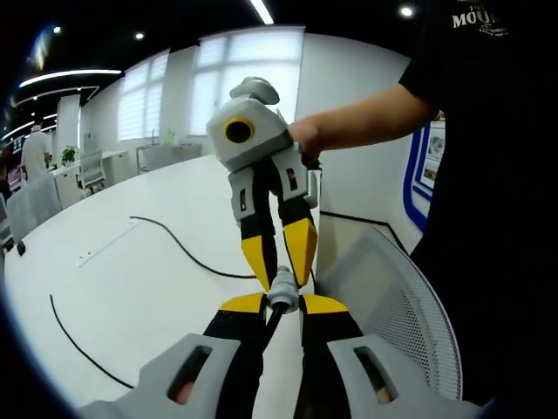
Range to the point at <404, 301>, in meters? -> 0.19
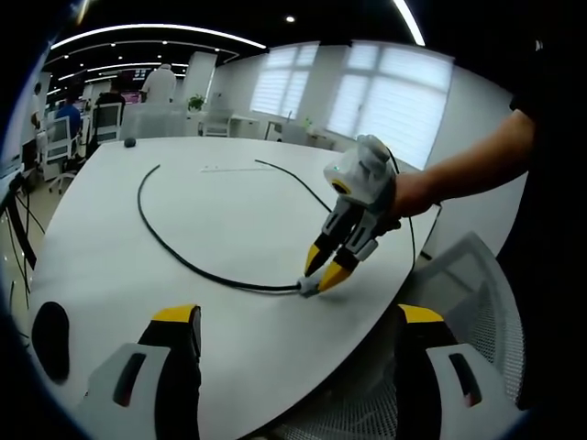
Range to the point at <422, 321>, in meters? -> 0.07
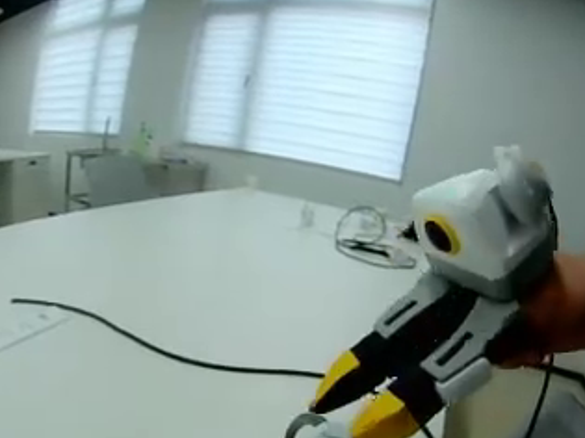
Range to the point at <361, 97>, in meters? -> 2.42
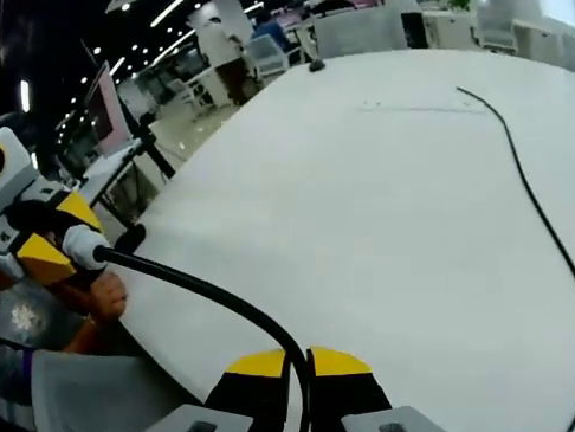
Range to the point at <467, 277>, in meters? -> 0.19
